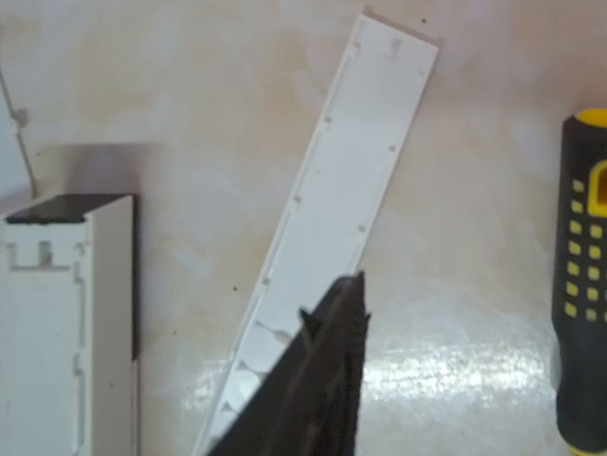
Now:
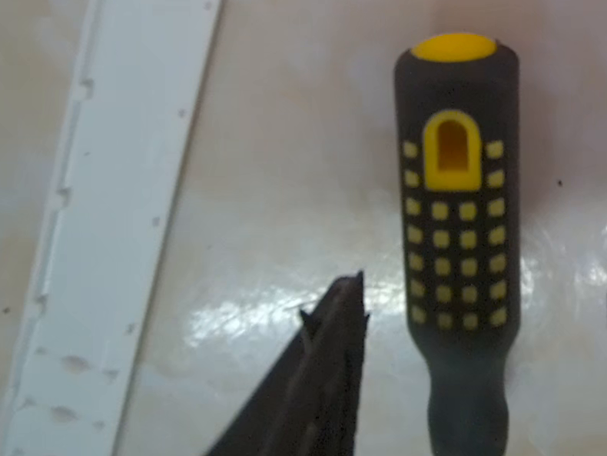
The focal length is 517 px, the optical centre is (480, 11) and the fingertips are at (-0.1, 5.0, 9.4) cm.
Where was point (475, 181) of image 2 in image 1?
out of view
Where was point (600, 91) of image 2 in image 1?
out of view
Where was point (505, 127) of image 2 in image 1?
out of view
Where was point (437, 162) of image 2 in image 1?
[597, 196]
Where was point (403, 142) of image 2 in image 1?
[571, 181]
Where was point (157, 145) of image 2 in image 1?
[371, 171]
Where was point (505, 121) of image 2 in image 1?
out of view
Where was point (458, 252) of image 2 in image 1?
[606, 263]
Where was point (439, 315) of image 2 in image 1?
[587, 311]
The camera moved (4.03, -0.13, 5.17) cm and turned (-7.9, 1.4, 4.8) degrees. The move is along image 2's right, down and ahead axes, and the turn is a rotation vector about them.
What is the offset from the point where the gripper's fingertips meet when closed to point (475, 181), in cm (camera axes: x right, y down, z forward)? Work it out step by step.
In image 1: out of view, so can't triangulate
Depth by eye ≈ 10.1 cm
Right of the camera ≈ -0.1 cm
Down from the camera ≈ 3.1 cm
Offset = (right, down, depth) - fingertips = (-0.1, 3.1, 10.1) - (-0.1, 5.0, 9.4) = (0.0, -1.9, 0.7) cm
Between the fingers? maybe
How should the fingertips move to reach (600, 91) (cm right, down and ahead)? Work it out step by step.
In image 1: out of view, so can't triangulate
Depth by eye ≈ 12.4 cm
Right of the camera = (x - centre x) × depth / focal length = (600 - 480) × 12.4 / 517 = 2.9 cm
Down from the camera = (y - centre y) × depth / focal length = (91 - 11) × 12.4 / 517 = 1.9 cm
Offset = (right, down, depth) - fingertips = (2.9, 1.9, 12.4) - (-0.1, 5.0, 9.4) = (3.0, -3.1, 3.0) cm
Between the fingers? no
